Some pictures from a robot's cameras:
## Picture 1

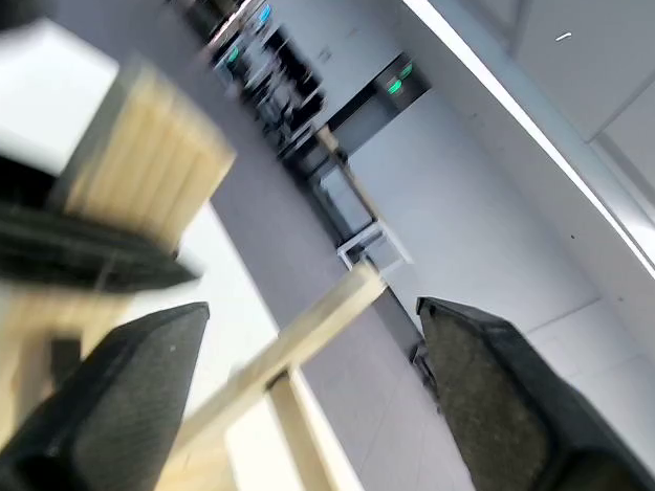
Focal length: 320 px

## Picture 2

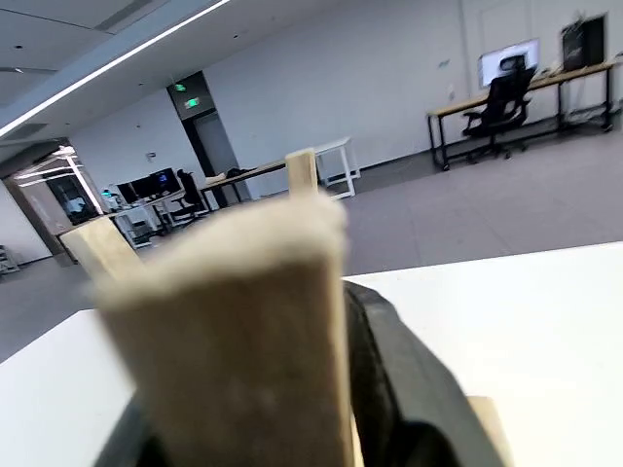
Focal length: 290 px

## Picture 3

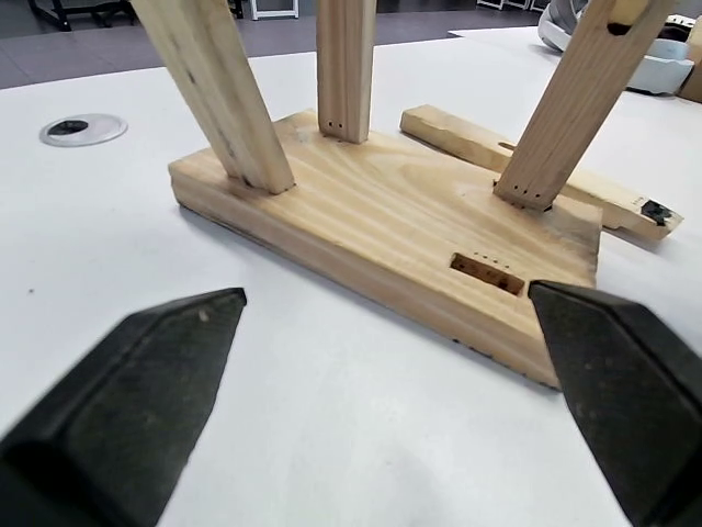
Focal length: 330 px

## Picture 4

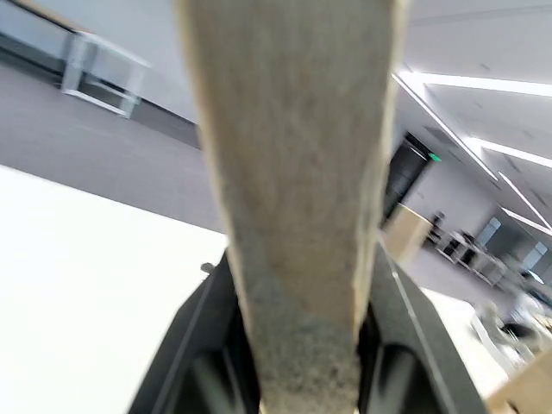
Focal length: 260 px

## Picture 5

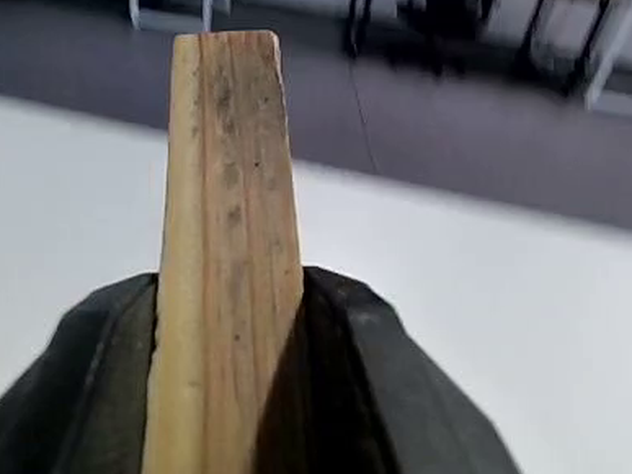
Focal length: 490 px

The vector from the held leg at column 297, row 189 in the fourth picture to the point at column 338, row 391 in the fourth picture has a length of 4.9 centimeters.
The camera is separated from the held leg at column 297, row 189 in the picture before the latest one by 4.7 centimeters.
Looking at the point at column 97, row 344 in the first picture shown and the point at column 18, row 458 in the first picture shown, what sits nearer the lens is the point at column 18, row 458 in the first picture shown.
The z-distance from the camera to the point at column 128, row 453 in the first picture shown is 5.7 centimeters.
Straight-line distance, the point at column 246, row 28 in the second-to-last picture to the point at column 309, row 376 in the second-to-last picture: 6.8 centimeters.
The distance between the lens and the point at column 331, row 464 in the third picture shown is 12.8 centimeters.
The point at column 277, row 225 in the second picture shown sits 6.3 centimeters from the camera.
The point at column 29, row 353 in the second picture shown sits 61.6 centimeters from the camera.
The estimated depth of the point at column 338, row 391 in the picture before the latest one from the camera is 6.2 centimeters.
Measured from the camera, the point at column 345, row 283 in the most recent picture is 8.5 centimeters away.
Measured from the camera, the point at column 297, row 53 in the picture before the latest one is 3.9 centimeters away.
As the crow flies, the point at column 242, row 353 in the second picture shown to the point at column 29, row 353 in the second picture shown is 82.8 centimeters.
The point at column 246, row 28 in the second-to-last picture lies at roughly 3.8 centimeters from the camera.
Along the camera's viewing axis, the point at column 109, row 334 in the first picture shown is 6.6 centimeters out.
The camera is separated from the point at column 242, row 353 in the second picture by 5.3 centimeters.
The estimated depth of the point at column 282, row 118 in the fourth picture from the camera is 4.2 centimeters.
